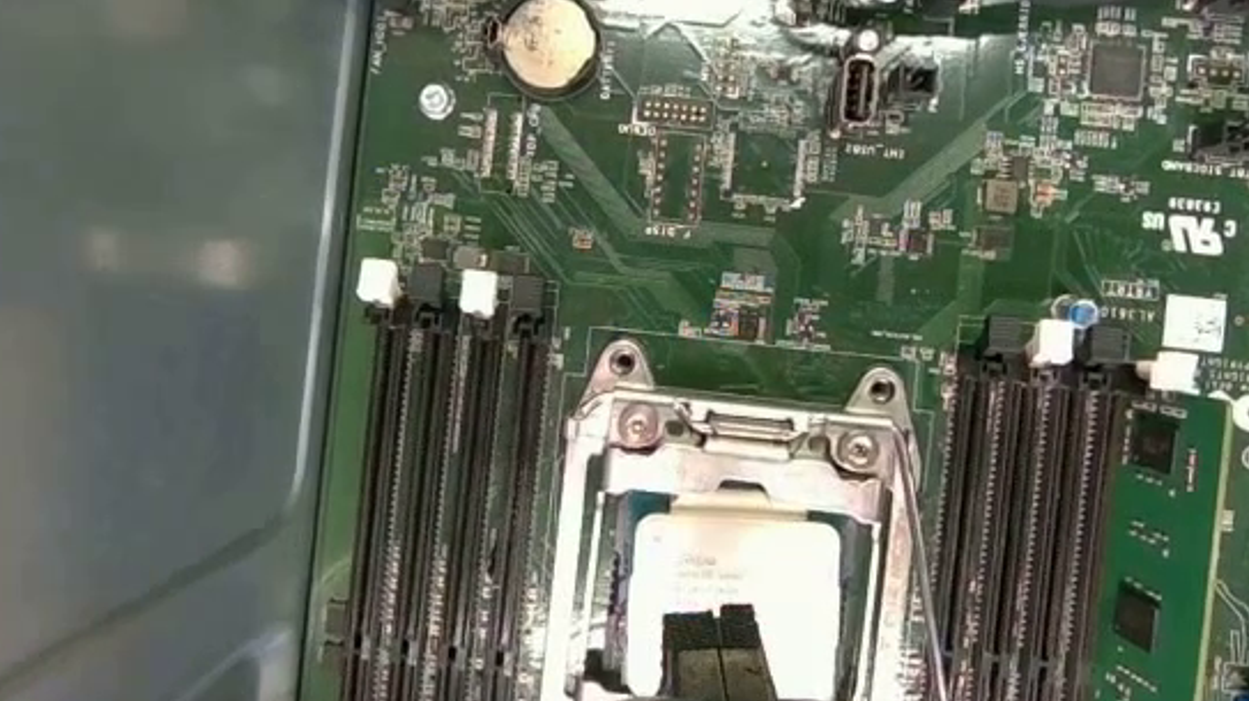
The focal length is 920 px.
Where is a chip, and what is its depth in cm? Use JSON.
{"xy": [1116, 65], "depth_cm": 19.7}
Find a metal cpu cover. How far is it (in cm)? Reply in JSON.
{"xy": [642, 437], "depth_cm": 19.1}
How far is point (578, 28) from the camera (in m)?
0.192
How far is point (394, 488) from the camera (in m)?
0.196
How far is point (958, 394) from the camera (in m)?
0.194
